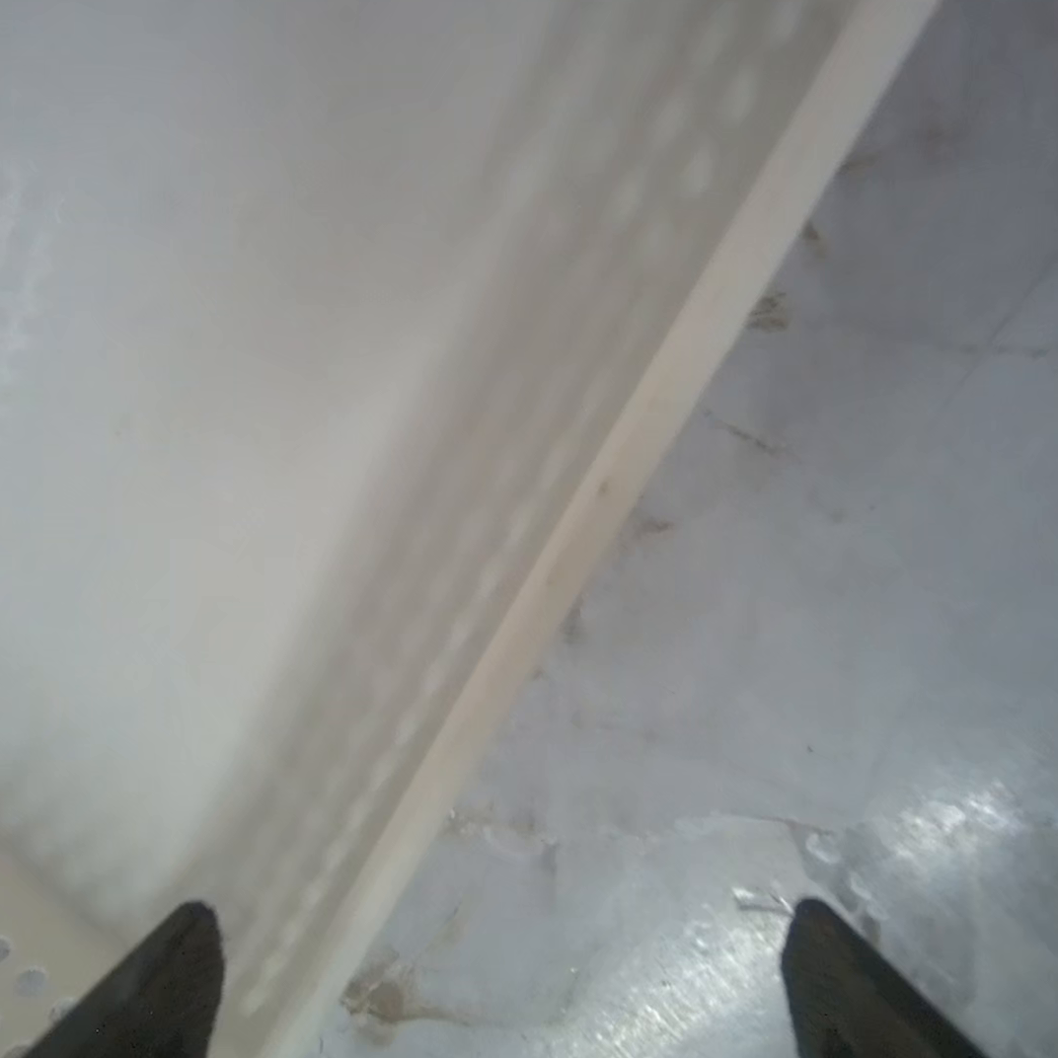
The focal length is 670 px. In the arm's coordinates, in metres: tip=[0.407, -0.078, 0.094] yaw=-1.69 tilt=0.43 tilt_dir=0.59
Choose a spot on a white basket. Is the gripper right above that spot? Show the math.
White basket: pixel (152, 334)
Spot straight below the gripper: (594, 730)
Gap right in the picture ≈ -0.124 m
Gap up in the picture ≈ 0.095 m
Picture right, in the arm's axes = (cos(yaw), sin(yaw)) = (cos(-1.69), sin(-1.69)) = (-0.119, -0.993)
Picture up, in the arm's axes = (-sin(yaw), cos(yaw)) = (0.993, -0.119)
Move = gap right × picture right + gap up × picture up = -0.124 × (-0.119, -0.993) + 0.095 × (0.993, -0.119) = (0.109, 0.112) m
New position = tip + move = (0.407, -0.078) + (0.109, 0.112) = (0.516, 0.034) m
Distance to move = √(0.109² + 0.112²) = 0.156 m
Lined up (within 0.02 m)? 0.156 ≥ 0.02, so no
